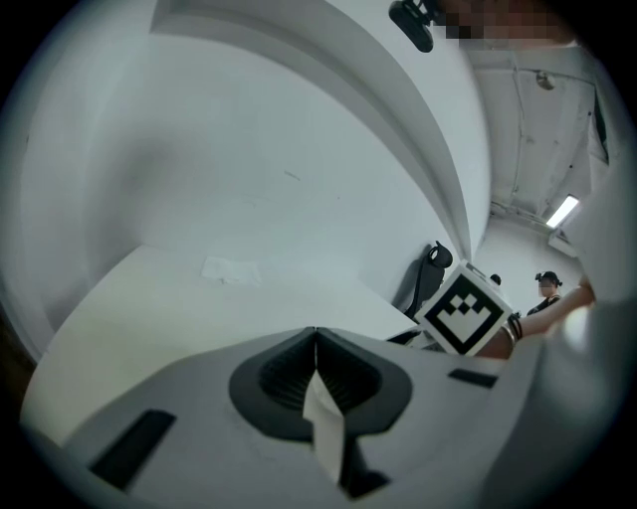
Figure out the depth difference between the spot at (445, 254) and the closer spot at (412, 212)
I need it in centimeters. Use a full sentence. With the spot at (412, 212) set to zero depth, the spot at (445, 254) sits at 21.1cm.
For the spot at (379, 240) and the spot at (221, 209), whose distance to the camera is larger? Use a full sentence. From the camera's viewpoint, the farther of the spot at (379, 240) and the spot at (221, 209) is the spot at (379, 240).
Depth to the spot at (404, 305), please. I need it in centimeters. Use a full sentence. The distance from the camera to the spot at (404, 305) comes out to 121.3cm.
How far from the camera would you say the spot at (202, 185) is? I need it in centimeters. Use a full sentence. In this image, the depth of the spot at (202, 185) is roughly 28.0cm.
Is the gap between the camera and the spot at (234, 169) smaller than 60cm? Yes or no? yes
